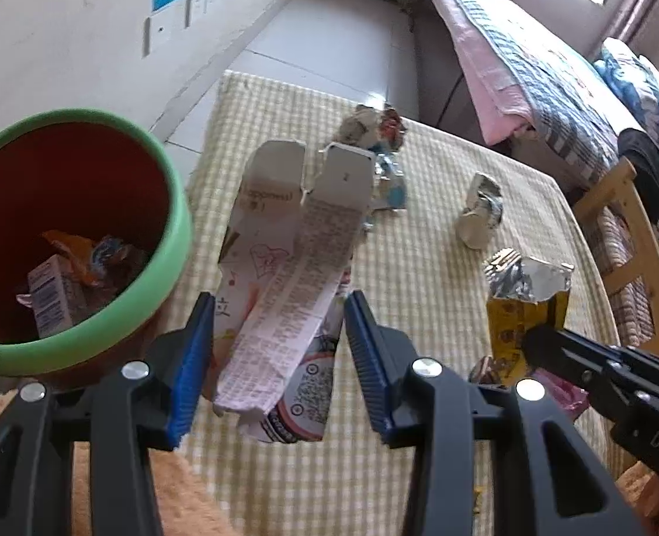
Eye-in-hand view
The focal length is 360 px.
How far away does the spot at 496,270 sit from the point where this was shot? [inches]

It's about 6.5 in away.

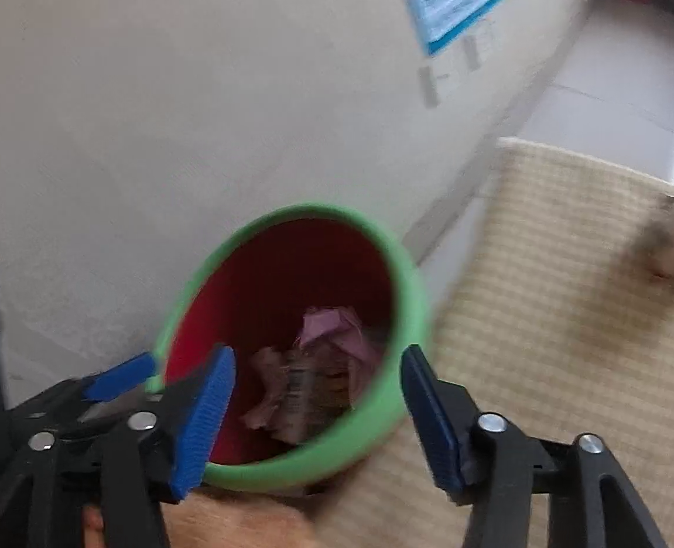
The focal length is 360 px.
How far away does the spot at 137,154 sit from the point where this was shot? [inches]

It's about 12.9 in away.

